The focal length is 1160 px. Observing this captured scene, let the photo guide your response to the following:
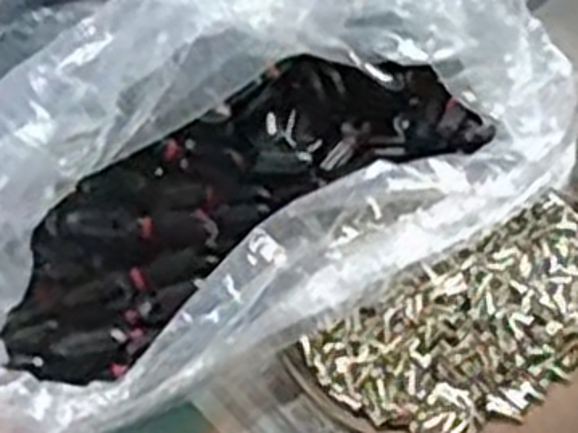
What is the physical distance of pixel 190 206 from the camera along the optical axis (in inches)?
15.32

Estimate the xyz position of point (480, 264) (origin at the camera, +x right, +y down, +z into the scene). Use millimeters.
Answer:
(59, 15, 353)

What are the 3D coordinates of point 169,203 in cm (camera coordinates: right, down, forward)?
(-3.9, -0.4, 38.7)

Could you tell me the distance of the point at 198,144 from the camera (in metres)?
0.396

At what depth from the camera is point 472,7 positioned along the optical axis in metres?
0.383

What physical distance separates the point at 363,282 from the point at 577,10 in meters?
0.205

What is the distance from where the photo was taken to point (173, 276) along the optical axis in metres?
0.362

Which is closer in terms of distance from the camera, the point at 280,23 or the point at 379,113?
the point at 280,23

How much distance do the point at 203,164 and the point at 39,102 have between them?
7.2 centimetres

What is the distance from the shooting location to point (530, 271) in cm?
35.4

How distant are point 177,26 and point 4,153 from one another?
2.89 inches

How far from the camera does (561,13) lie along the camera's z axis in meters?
0.493

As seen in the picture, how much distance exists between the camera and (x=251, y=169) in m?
0.398

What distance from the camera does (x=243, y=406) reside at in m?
0.341

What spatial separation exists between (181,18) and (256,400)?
0.390 feet

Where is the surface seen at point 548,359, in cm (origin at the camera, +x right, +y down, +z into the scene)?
(7.7, 4.2, 33.9)

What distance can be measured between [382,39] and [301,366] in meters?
0.120

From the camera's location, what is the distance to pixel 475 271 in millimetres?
352

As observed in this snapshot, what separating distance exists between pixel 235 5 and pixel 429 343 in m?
0.120
